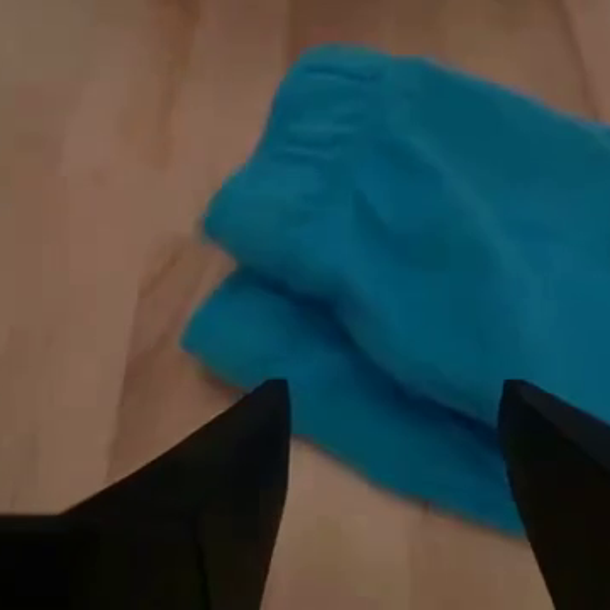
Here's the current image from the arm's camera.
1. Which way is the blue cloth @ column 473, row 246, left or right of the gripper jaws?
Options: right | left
right
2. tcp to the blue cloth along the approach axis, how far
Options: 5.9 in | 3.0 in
3.0 in
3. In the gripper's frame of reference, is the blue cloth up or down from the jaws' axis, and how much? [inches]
0.5 in up
